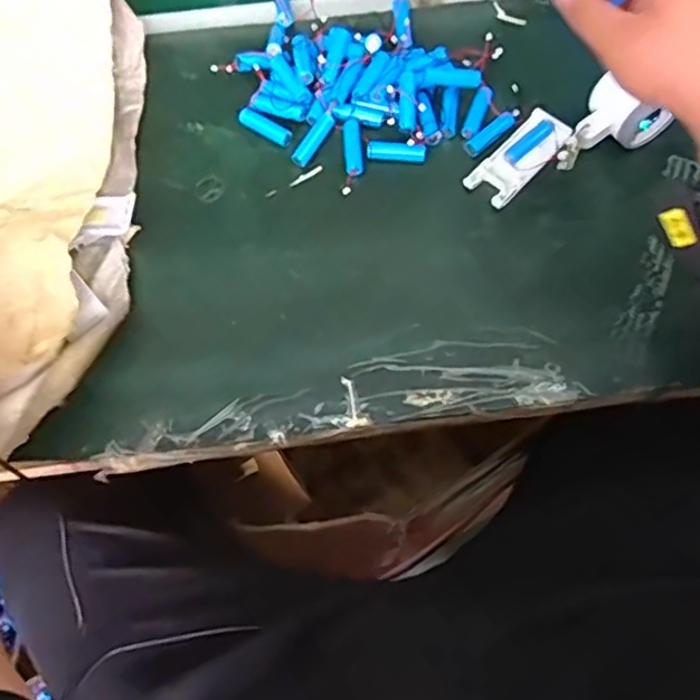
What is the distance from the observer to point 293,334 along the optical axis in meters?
0.522

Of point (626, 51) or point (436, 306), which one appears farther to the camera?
point (436, 306)

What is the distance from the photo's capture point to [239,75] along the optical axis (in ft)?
2.022

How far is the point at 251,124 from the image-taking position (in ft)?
1.957

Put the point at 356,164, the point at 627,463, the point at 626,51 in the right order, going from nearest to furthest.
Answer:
the point at 626,51
the point at 356,164
the point at 627,463

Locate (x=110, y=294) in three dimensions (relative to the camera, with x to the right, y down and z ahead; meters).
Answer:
(-0.189, -0.044, 0.532)

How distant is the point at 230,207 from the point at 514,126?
25.8cm

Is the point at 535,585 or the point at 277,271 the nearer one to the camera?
the point at 535,585

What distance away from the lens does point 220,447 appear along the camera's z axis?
493 millimetres

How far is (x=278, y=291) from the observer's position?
53.3 cm

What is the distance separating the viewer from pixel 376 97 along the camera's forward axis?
23.20 inches

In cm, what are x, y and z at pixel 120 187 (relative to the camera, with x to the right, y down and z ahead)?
(-20.2, -14.3, 59.1)

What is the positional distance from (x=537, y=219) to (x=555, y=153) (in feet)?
0.184

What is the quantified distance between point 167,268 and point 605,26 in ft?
1.175

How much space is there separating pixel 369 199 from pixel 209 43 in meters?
0.228

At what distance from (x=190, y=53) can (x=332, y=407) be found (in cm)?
37.2

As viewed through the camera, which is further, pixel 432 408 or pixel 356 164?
pixel 356 164

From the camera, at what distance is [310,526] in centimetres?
66.0

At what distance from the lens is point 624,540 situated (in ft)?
2.399

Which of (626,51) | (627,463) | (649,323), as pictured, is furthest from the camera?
(627,463)

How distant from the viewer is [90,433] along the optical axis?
49.8cm

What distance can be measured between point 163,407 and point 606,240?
38.0 centimetres

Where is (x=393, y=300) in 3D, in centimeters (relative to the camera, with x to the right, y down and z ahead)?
(3.4, -4.0, 53.8)
